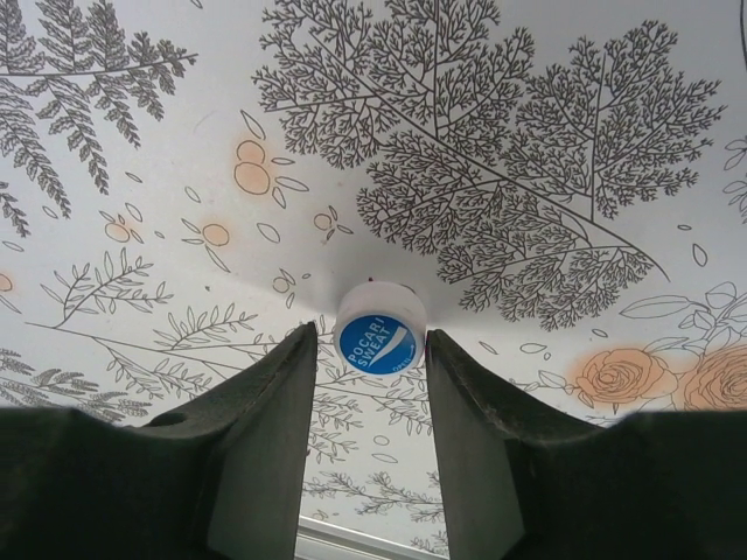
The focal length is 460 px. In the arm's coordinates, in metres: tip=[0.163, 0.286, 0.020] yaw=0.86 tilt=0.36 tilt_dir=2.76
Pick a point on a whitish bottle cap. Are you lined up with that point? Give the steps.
Whitish bottle cap: pixel (379, 329)
Where the gripper would land: (370, 337)
Gap right in the picture ≈ 0.004 m
Gap up in the picture ≈ 0.010 m
Picture right, in the arm's axes = (cos(yaw), sin(yaw)) = (cos(0.86), sin(0.86)) = (0.652, 0.758)
Picture up, in the arm's axes = (-sin(yaw), cos(yaw)) = (-0.758, 0.652)
Move = gap right × picture right + gap up × picture up = 0.004 × (0.652, 0.758) + 0.010 × (-0.758, 0.652) = (-0.005, 0.010) m
Goal = tip + move = (0.163, 0.286) + (-0.005, 0.010) = (0.158, 0.296) m
Length of the move = √((-0.005)² + 0.010²) = 0.011 m
Lined up (within 0.02 m)? 0.011 < 0.02, so yes
